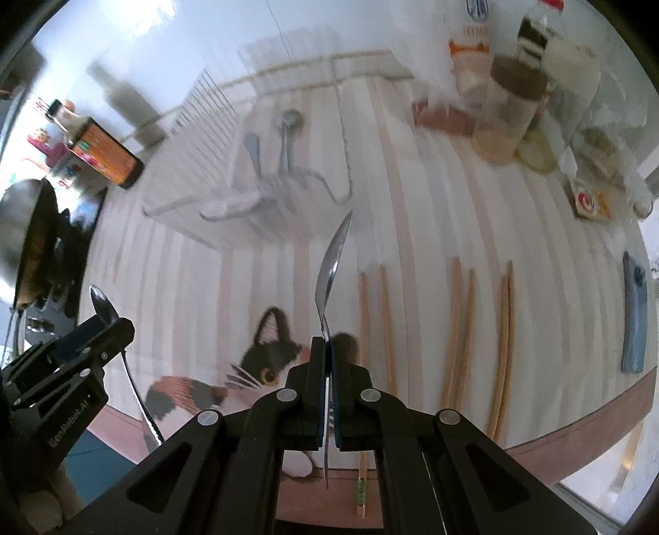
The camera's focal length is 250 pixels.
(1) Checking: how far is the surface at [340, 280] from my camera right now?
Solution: That's 22.3 cm.
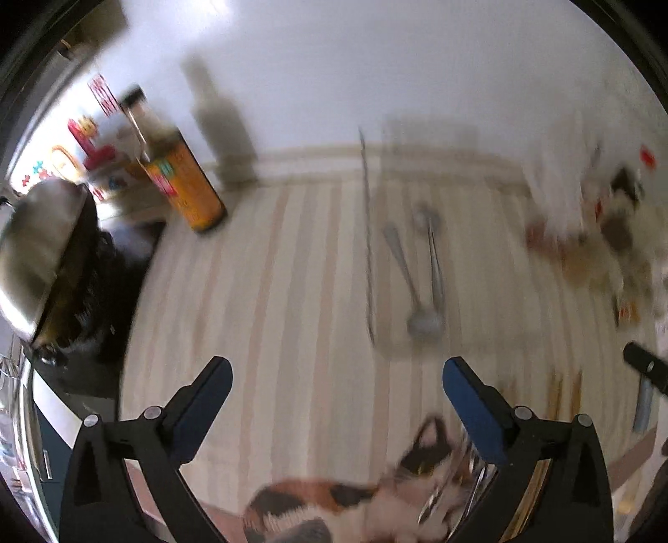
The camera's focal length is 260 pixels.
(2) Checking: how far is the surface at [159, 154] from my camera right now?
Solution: That's 21.6 cm.
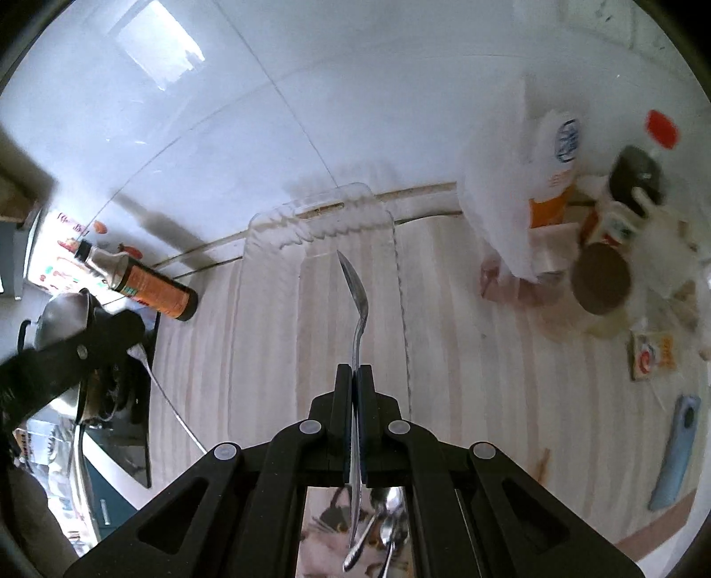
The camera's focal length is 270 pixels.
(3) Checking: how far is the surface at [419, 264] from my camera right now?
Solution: That's 32.3 cm.
